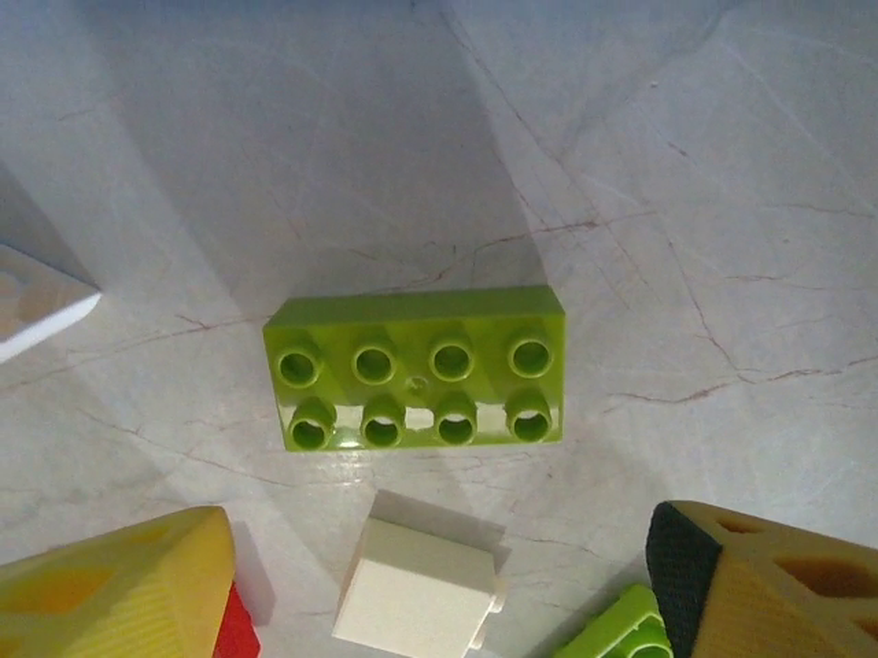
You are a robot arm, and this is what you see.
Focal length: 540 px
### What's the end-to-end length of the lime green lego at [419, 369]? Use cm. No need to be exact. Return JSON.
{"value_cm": 6}

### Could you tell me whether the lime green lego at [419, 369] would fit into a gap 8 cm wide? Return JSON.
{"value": true}

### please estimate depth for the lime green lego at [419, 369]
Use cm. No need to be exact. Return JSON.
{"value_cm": 11}

